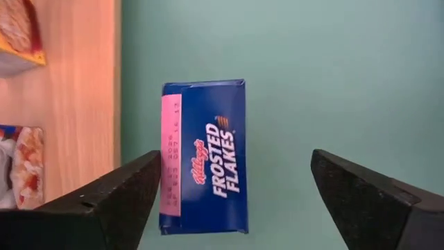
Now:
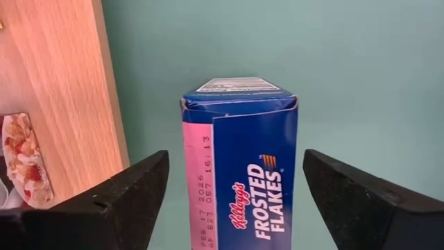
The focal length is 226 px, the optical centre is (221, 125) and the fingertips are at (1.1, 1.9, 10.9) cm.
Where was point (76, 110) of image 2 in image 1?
[85, 127]
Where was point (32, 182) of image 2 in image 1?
[29, 190]
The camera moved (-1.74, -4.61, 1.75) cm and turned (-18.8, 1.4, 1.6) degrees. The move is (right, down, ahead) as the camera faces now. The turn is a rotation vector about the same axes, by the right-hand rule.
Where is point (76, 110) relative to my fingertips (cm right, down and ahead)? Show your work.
In image 1: (85, 127)
Lens distortion: small
With the camera's turn undone = (85, 127) rotated by (18.8, -1.4, -1.6) degrees = (69, 54)
Disparity in y = 54 − 110 = -56 px
Pixels from centre = 54 − 125 = -71 px
Depth = (focal length × move down − pixels from centre × move ahead) ÷ disparity = (226 × (-4.61) − (-71) × 1.75) ÷ (-56) = (-1041.86 − (-124.25)) ÷ (-56) = -917.61 ÷ (-56) = 16.4 cm
Right of the camera = (x − centre x) × depth ÷ focal length = (76 − 221) × 16.4 ÷ 226 = -10.5 cm
Down from the camera = (y − centre y) × depth ÷ focal length = (110 − 125) × 16.4 ÷ 226 = -1.1 cm
Offset = (right, down, depth) − fingertips = (-10.5, -1.1, 16.4) − (1.1, 1.9, 10.9) = (-11.6, -3.0, 5.5) cm
Is that point where the fingertips would close? no
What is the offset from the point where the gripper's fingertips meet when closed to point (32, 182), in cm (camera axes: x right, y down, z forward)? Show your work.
In image 1: (29, 190)
Lens distortion: small
With the camera's turn undone = (29, 190) rotated by (18.8, -1.4, -1.6) degrees = (29, 120)
Disparity in y = 120 − 182 = -62 px
Pixels from centre = 120 − 125 = -5 px
Depth = (focal length × move down − pixels from centre × move ahead) ÷ disparity = (226 × (-4.61) − (-5) × 1.75) ÷ (-62) = (-1041.86 − (-8.75)) ÷ (-62) = -1033.11 ÷ (-62) = 16.7 cm
Right of the camera ≈ -14.2 cm
Down from the camera ≈ 4.2 cm
Offset = (right, down, depth) − fingertips = (-14.2, 4.2, 16.7) − (1.1, 1.9, 10.9) = (-15.3, 2.3, 5.8) cm
Is that point where the fingertips would close? no
